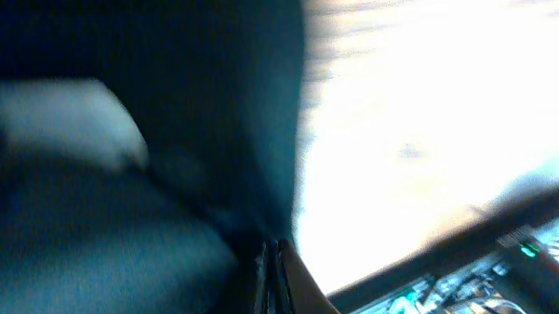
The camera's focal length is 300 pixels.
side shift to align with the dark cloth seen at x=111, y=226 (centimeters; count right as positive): -6
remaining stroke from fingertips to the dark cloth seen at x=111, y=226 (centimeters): 2
